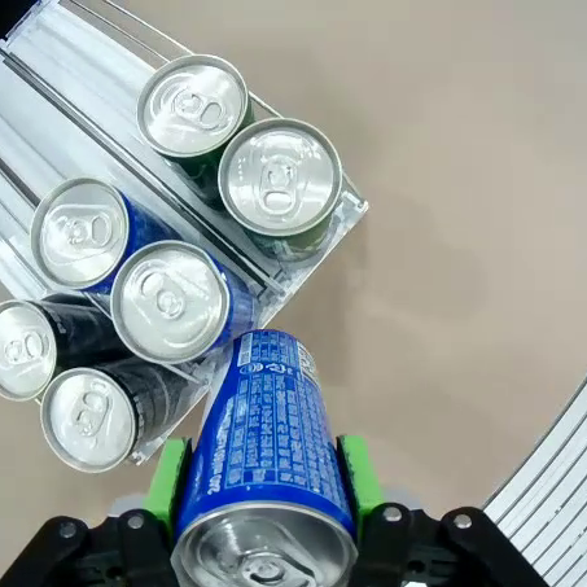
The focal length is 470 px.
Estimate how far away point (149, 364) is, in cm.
27.0
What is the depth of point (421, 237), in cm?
32.4
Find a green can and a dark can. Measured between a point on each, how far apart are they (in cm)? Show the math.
Green can: at (280, 171), depth ≈ 19.2 cm
Dark can: at (29, 342), depth ≈ 21.8 cm
Gap in the image plane ≈ 14.8 cm
Depth gap = 21.8 - 19.2 = 2.6 cm
Distance = √(gap in the image plane² + depth gap²) = √(14.8² + 2.6²) = 15.0 cm
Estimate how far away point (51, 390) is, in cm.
21.5
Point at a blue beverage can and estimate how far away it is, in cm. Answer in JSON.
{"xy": [87, 227], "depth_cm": 19.8}
